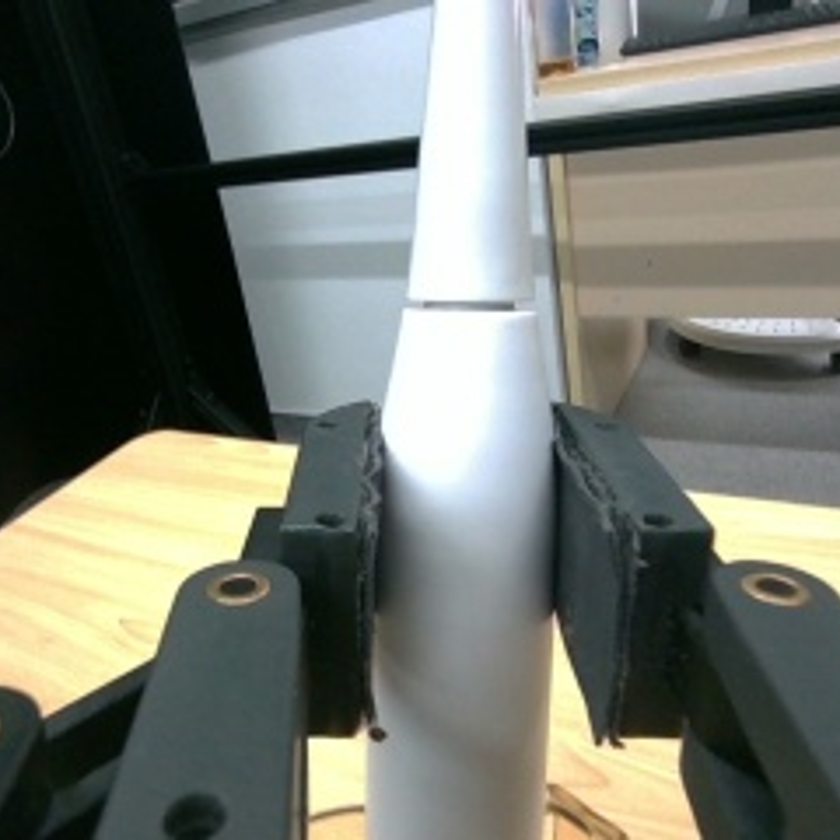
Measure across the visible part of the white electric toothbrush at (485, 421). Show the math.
True size: about 2.1 cm
Edges: (383, 417), (550, 424)
Size in pixels = sqrt((550 - 383)^2 + (424 - 417)^2) = 167 px
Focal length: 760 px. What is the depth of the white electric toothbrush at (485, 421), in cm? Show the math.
Depth = focal length * true size / size in pixels = 760 * 2.1 / 167 = 9.6 cm
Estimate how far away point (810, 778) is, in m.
0.05
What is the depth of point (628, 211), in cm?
125.6
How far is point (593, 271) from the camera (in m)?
1.33
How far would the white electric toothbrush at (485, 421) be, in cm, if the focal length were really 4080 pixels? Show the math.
Depth = focal length * true size / size in pixels = 4080 * 2.1 / 167 = 51.3 cm
